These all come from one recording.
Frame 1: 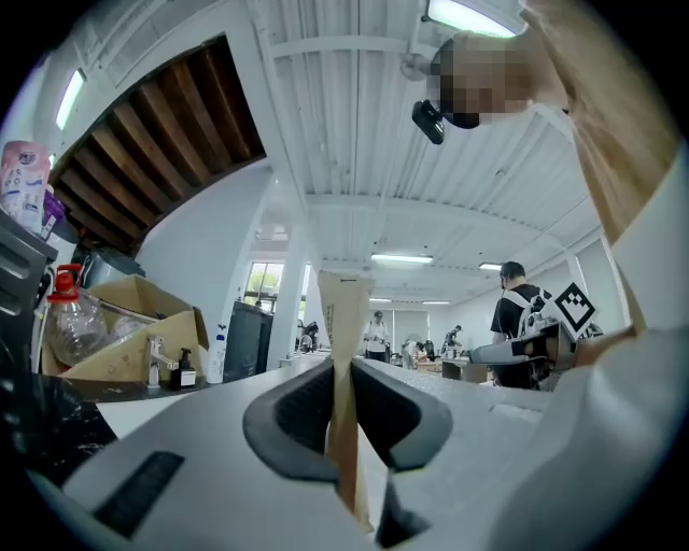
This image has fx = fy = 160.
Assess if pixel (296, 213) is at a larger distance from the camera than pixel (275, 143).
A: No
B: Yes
B
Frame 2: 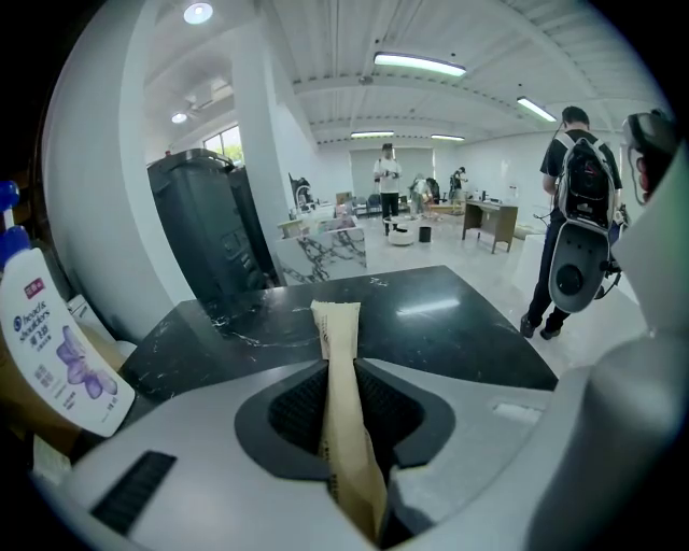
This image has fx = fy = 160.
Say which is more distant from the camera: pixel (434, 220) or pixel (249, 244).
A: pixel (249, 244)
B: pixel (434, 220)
B
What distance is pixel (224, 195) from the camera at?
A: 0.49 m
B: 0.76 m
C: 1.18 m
B
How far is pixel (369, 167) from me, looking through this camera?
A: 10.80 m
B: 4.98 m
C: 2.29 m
B
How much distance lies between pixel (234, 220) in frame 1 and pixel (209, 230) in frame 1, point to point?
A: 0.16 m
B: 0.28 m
B
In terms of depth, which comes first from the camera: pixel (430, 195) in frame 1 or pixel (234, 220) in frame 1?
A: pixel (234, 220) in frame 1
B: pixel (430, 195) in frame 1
A
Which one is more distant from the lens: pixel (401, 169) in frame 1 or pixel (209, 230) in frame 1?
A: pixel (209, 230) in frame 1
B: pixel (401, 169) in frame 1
B
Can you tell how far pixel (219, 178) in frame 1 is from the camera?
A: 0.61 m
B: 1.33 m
B
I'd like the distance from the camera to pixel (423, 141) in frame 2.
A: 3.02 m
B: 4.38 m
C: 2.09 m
B
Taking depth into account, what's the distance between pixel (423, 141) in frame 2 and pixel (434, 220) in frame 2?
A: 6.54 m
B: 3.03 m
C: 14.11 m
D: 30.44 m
B
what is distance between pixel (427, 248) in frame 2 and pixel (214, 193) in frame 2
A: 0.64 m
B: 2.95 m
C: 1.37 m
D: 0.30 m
B
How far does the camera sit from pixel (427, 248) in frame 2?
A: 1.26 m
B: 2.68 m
B
